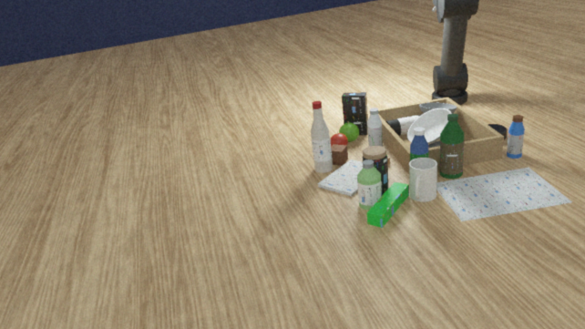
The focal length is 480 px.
[request] What distance is the point at x=538, y=323 from the camera at?
[reply] 90 cm
[request] Given the point at x=367, y=204 and the point at x=425, y=92, return the one farther from the camera.
[reply] the point at x=425, y=92
[request] Range to the cube at x=339, y=154?
[reply] 158 cm
[request] I'd like to know how much farther the point at x=470, y=8 is than the point at x=566, y=158 from where the camera is.
[reply] 24 cm
[request] distance from camera to the bottle at x=451, y=149?
[reply] 138 cm
